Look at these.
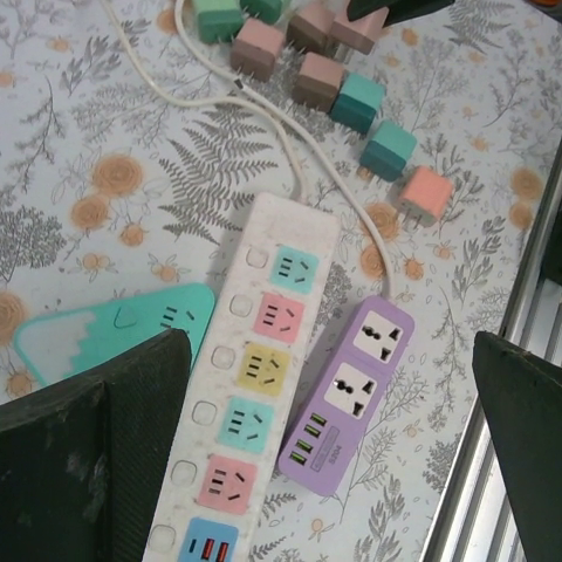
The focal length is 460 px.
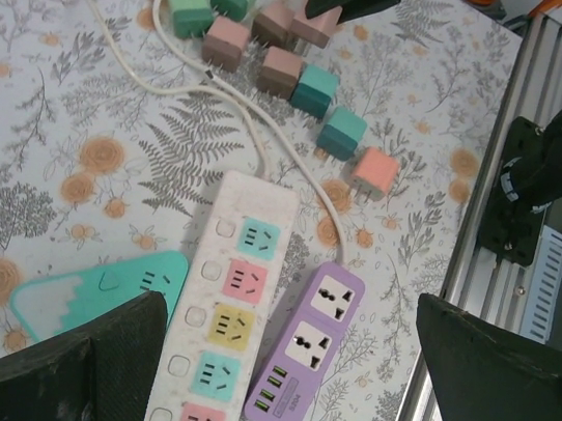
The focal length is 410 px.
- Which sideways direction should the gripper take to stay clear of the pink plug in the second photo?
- Left
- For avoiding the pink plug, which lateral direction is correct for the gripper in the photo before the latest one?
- Left
